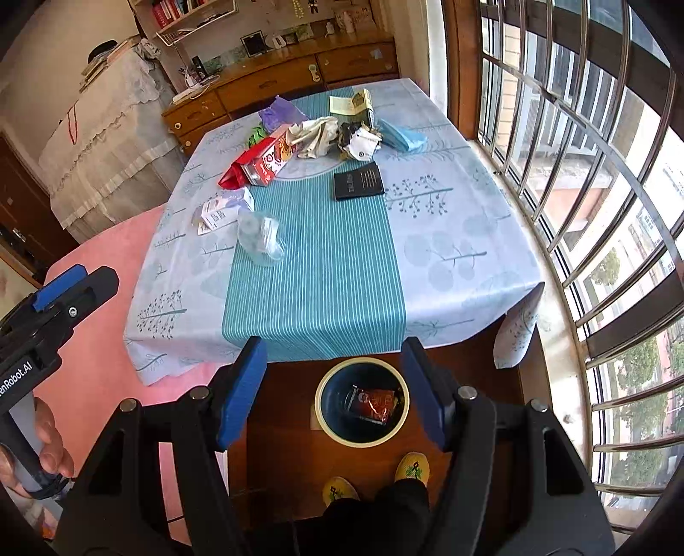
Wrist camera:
Input: Identify whichever of the spot at pixel 139,165 and the spot at pixel 434,136 lies farther from the camera.
Output: spot at pixel 139,165
Input: Say which is more distant from the camera: the spot at pixel 280,118 or the spot at pixel 287,383.
Output: spot at pixel 287,383
Input: Could you tell me how far apart the spot at pixel 434,136 and the spot at pixel 280,118 really are (centimetres)? Round it. Just the number.
Output: 31
Input: If I'm looking through this camera, how far away is the spot at pixel 279,143 (centimetres)? Round it. Just the number.
Output: 43
Input: Work out how far the spot at pixel 176,189 is from the camera's viewpoint. [centimetres] Round it. Just the number.
Output: 54
Input: Report the depth value at the spot at pixel 487,434. [centimetres] Round it. Just the number.
Output: 5
Input: Find the distance between the spot at pixel 139,165 and the spot at pixel 176,189. [centimetres] Round it. Just the number.
Output: 97
